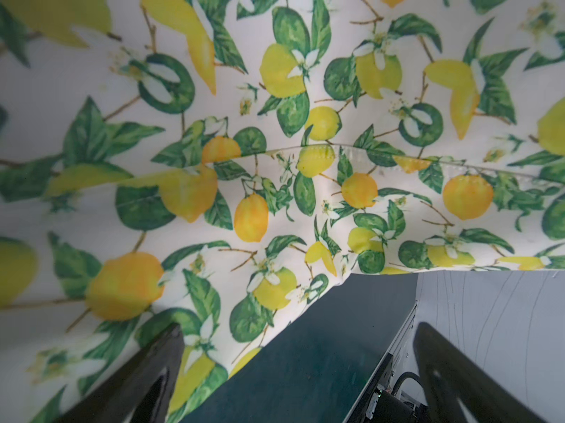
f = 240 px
> I'm trying to tell which is farther from the camera, the spot at pixel x=542, y=408 or the spot at pixel x=43, y=231.
the spot at pixel x=542, y=408
> Give the range difference of the spot at pixel x=407, y=234 relative to the spot at pixel x=27, y=129. Report lengths in centimeters.
roughly 7.9 cm
> Estimate the camera's range to the spot at pixel x=255, y=276. Report lengths in centimeters.
roughly 12.4 cm
> What distance separates the spot at pixel x=542, y=408 from the spot at pixel x=407, y=234? Report lengths in centimeters.
roughly 68.1 cm
> Which is closer to the camera if you compare the spot at pixel x=194, y=307 and the spot at pixel x=285, y=191?
the spot at pixel x=194, y=307
> Could you work out the distance between the spot at pixel x=27, y=129 and the spot at pixel x=194, y=307? Report lengths in centimeters.
roughly 7.4 cm
